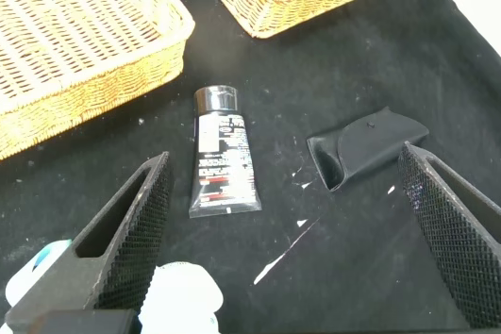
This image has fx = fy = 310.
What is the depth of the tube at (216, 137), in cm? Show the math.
Real size ≈ 12.8 cm
Edge pixels: (211, 86), (225, 213)
Apparent size = √((225 − 211)² + (213 − 86)²) = 128 px
Depth = focal length × real size ÷ apparent size = 310 × 12.8 ÷ 128 = 31.0 cm
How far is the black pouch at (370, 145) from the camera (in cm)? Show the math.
Real size ≈ 6.3 cm
Edge pixels: (357, 120), (380, 165)
Apparent size = √((380 − 357)² + (165 − 120)²) = 51 px
Depth = focal length × real size ÷ apparent size = 310 × 6.3 ÷ 51 = 38.3 cm
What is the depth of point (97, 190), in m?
0.276
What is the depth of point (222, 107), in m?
0.302
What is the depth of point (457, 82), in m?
0.546
